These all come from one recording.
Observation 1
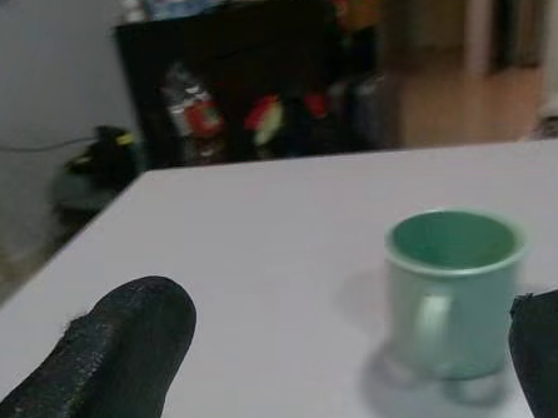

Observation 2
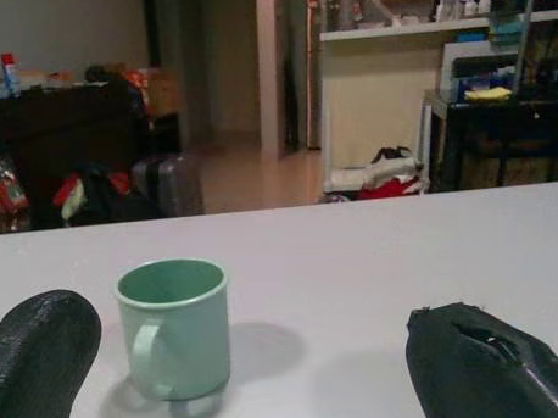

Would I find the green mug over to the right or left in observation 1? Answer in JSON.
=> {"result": "right"}
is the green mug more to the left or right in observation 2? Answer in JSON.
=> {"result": "left"}
